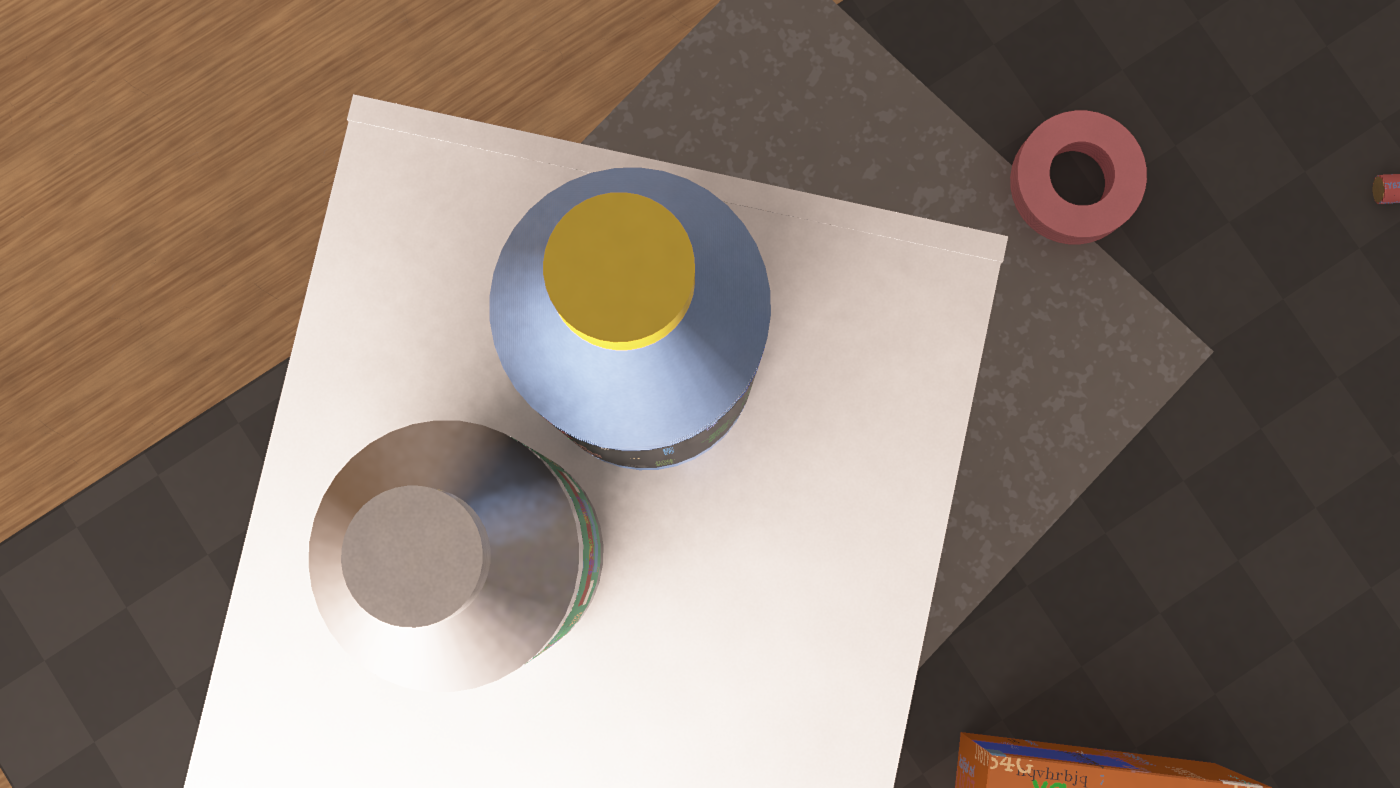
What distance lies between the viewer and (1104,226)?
767 mm

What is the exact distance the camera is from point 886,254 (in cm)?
47.9

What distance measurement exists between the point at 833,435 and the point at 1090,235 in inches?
13.41

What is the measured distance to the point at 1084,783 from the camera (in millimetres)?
684

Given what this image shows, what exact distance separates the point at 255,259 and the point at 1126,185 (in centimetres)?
102.8

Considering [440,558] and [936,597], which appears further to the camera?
[936,597]

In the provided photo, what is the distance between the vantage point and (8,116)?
5.182 ft

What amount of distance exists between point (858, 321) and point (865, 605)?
8.5cm

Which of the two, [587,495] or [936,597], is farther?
[936,597]

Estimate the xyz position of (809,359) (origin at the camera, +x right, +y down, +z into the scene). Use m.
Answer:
(0.033, -0.010, 0.476)

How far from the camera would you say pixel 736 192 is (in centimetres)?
48.1

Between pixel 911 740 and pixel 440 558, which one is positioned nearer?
pixel 440 558

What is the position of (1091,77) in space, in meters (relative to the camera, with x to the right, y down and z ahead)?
(0.197, -0.159, 0.794)

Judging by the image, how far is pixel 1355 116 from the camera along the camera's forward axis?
79.2cm

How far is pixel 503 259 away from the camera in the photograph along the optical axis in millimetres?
359

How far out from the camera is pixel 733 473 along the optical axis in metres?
0.473

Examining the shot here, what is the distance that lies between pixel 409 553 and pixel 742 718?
16.4cm
